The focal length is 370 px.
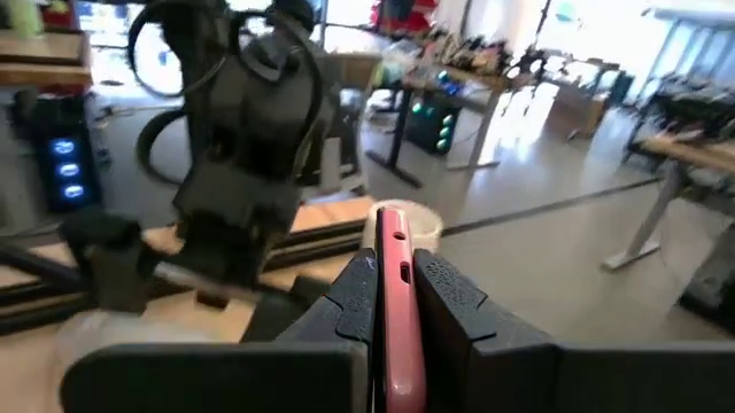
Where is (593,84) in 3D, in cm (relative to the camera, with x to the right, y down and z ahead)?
(146.4, -78.3, 237.9)

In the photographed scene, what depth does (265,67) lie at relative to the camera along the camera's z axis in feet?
0.865

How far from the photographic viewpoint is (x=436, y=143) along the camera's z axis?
2310 mm

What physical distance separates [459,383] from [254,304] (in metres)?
0.215

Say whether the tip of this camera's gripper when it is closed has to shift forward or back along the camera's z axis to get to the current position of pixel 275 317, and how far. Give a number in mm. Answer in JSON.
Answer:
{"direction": "forward", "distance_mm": 120}

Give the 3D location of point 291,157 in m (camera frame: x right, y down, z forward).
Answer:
(-0.053, -0.034, 0.266)

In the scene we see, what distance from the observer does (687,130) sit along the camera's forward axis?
1.418 m

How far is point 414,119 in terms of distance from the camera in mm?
2398

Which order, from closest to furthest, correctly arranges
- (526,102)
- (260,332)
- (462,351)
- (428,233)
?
(462,351)
(260,332)
(428,233)
(526,102)

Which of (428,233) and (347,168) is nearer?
(428,233)

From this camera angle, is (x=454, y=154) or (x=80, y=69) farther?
(x=454, y=154)

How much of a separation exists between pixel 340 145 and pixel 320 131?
1.055 m

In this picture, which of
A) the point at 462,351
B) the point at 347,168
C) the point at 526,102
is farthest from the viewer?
the point at 526,102

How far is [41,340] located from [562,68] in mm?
2708

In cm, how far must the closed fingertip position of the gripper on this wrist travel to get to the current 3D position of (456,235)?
157.8

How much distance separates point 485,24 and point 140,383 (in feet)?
9.839

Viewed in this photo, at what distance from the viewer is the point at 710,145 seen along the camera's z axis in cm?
129.0

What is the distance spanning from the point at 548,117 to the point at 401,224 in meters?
2.975

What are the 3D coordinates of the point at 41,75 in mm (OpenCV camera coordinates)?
(-1229, -497, 1402)

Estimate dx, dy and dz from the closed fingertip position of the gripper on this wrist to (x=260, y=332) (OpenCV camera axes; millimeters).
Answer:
(-75, 58, 116)

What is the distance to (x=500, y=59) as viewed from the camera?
1969 millimetres

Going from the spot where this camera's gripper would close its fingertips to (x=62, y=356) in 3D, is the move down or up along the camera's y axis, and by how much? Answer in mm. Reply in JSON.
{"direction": "down", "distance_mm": 159}

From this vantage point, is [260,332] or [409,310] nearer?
[409,310]

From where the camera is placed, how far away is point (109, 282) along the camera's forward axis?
232 millimetres

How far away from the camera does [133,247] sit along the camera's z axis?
241 mm

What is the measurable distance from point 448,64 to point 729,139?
124.2cm

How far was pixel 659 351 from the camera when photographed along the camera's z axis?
0.114 feet
